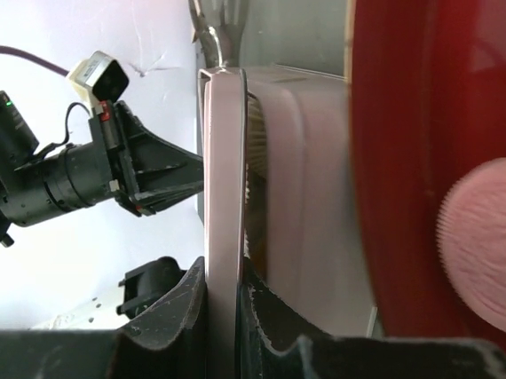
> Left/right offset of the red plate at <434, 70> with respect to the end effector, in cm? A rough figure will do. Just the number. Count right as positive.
7
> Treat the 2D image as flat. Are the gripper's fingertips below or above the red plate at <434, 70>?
below
